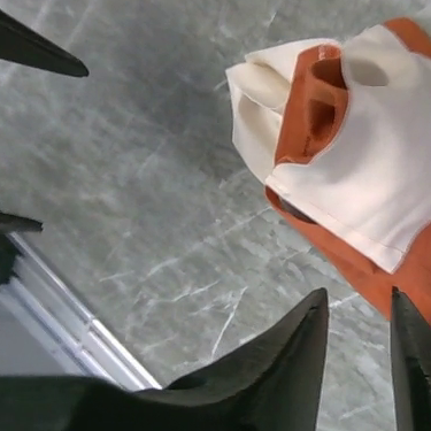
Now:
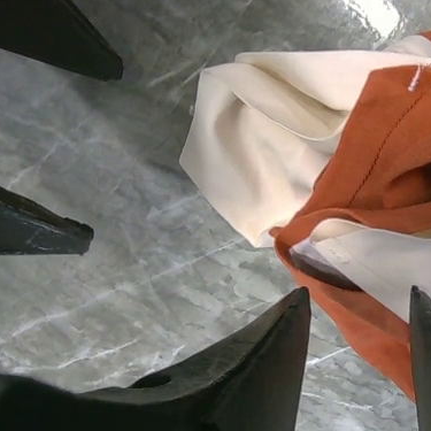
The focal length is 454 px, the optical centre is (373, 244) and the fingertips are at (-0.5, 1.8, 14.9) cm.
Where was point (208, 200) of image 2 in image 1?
[251, 170]
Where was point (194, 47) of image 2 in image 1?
[240, 58]
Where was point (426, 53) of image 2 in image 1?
[379, 39]
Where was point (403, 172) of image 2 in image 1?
[318, 123]
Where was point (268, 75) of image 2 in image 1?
[265, 68]
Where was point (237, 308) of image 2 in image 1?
[279, 256]
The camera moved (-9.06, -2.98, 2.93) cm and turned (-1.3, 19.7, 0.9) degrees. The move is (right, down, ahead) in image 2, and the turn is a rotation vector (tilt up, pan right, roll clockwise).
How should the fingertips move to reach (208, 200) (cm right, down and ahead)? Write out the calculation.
Same point in image 1: (251, 170)
Lens distortion: small
With the camera's turn undone = (251, 170) rotated by (1.3, -19.7, -0.9) degrees = (56, 149)
Disparity in x = 56 - 208 = -152 px
Pixels from centre = 56 - 373 = -317 px
Depth = (focal length * move right - pixels from centre * move ahead) / disparity = (454 * (-9.06) - (-317) * 2.93) / (-152) = (-4113.24 - (-928.81)) / (-152) = -3184.43 / (-152) = 21.0 cm
Right of the camera = (x - centre x) * depth / focal length = (208 - 373) * 21.0 / 454 = -7.6 cm
Down from the camera = (y - centre y) * depth / focal length = (200 - 244) * 21.0 / 454 = -2.0 cm
From the fingertips = (right, down, depth) - fingertips = (-7.6, -2.0, 21.0) - (-0.5, 1.8, 14.9) = (-7.1, -3.8, 6.1) cm
Between the fingers? no
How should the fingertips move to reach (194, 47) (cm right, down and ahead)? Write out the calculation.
Same point in image 1: (240, 58)
Lens distortion: small
With the camera's turn undone = (240, 58) rotated by (1.3, -19.7, -0.9) degrees = (36, 13)
Disparity in x = 36 - 194 = -158 px
Pixels from centre = 36 - 373 = -337 px
Depth = (focal length * move right - pixels from centre * move ahead) / disparity = (454 * (-9.06) - (-337) * 2.93) / (-158) = (-4113.24 - (-987.41)) / (-158) = -3125.83 / (-158) = 19.8 cm
Right of the camera: about -7.8 cm
Down from the camera: about -8.7 cm
From the fingertips = (right, down, depth) - fingertips = (-7.8, -8.7, 19.8) - (-0.5, 1.8, 14.9) = (-7.3, -10.5, 4.9) cm
Between the fingers? no
